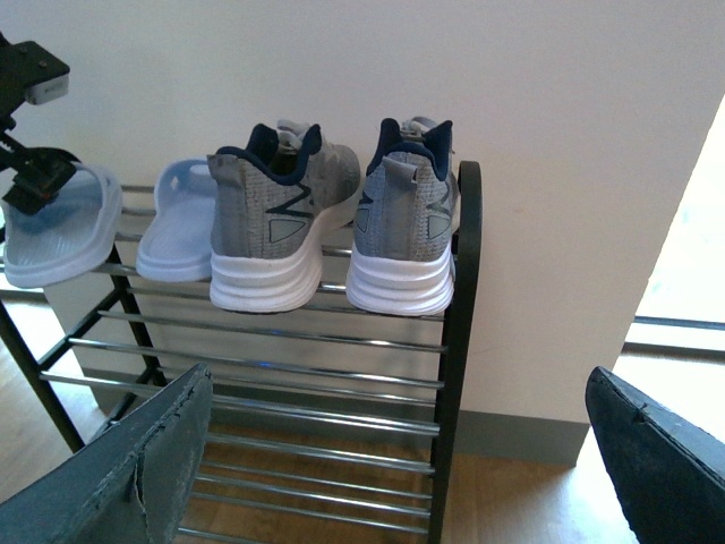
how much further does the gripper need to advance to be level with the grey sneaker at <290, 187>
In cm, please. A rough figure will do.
Something like 24 cm.
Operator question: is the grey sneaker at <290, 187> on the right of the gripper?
no
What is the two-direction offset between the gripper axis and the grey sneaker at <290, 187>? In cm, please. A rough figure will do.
Move 6 cm to the left and 4 cm down.
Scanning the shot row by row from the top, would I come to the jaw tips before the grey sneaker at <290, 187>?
No.
